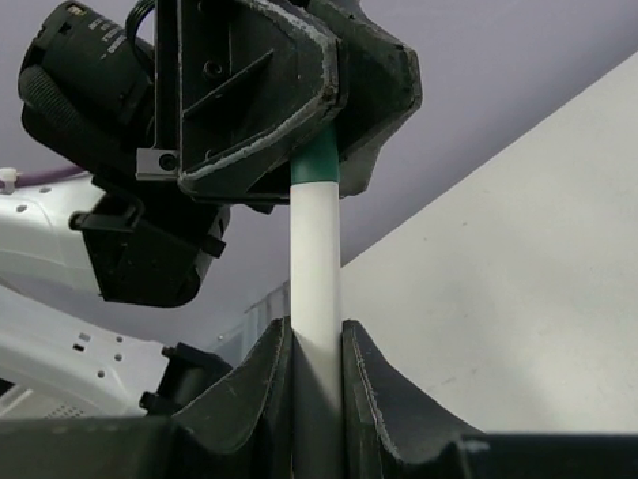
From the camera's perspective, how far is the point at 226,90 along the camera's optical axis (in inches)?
5.76

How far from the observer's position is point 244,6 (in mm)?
140

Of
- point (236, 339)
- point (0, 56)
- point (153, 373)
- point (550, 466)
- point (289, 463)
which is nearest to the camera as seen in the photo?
point (550, 466)

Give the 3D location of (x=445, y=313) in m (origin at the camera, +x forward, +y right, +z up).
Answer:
(0.496, 0.117, -0.069)

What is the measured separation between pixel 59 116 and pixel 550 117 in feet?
1.73

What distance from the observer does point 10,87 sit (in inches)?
22.54

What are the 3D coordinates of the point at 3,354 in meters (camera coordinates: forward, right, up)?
(0.379, -0.226, -0.082)

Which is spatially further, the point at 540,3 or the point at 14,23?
the point at 540,3

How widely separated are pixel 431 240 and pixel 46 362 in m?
0.39

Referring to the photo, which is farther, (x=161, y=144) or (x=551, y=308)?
(x=551, y=308)

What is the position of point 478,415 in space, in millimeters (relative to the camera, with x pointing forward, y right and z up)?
(395, 118, -131)

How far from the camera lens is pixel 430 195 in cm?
69.5

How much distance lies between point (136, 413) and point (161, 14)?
0.30 metres

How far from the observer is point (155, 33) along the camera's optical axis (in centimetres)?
19.3

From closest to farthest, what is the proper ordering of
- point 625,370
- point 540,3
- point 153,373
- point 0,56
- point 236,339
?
point 625,370 → point 153,373 → point 0,56 → point 540,3 → point 236,339

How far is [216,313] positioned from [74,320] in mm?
362

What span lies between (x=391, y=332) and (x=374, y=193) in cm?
22.2

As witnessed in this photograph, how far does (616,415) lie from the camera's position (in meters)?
0.33

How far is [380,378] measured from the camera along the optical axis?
0.324ft

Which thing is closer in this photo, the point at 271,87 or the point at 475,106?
the point at 271,87

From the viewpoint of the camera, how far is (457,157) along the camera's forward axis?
67.4cm

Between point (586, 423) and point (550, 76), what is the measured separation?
1.446 ft

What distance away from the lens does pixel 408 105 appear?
0.11 m
